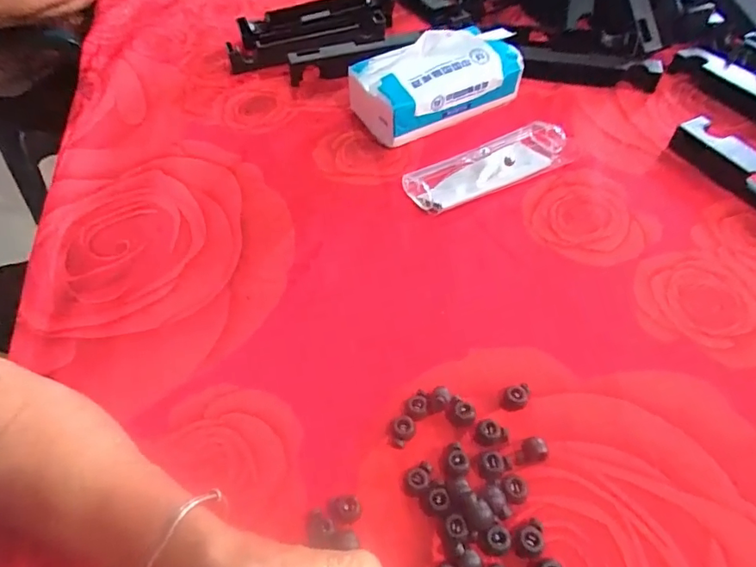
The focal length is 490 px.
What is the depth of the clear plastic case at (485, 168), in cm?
45.5
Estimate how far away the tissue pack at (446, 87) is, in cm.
50.3
